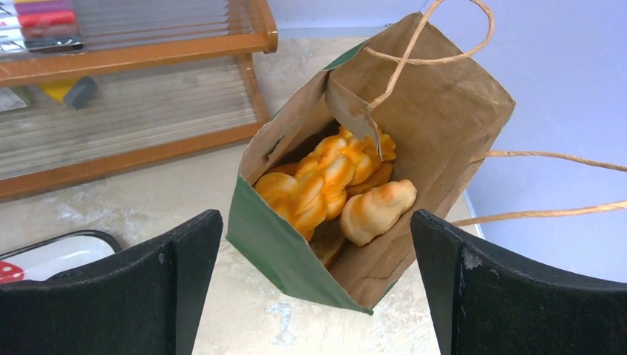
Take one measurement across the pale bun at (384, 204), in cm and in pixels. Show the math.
Actual size ~ 8.1 cm
Endpoints: (342, 230), (414, 187)
Apparent size = sqrt((414 - 342)**2 + (230 - 187)**2) = 84 px
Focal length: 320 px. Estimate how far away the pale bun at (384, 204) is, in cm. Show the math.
Distance from the camera = focal length * actual size / apparent size = 320 * 8.1 / 84 = 30.9 cm
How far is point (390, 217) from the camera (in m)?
0.282
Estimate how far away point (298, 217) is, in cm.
27.9
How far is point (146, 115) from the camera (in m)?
0.441
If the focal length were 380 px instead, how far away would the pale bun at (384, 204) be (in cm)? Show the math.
Distance from the camera = focal length * actual size / apparent size = 380 * 8.1 / 84 = 36.6 cm
